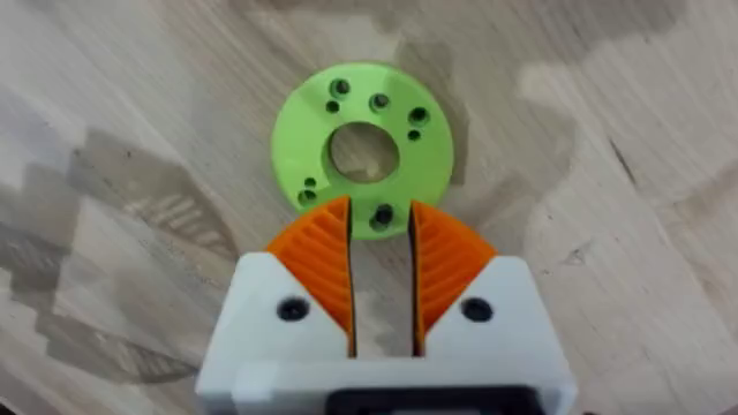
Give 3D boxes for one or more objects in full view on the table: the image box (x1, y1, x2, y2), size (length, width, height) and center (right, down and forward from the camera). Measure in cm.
green ring disc: [272, 62, 453, 240], [8.5, 7.9, 2.4], [-0.2, -3.0, 20.7] cm

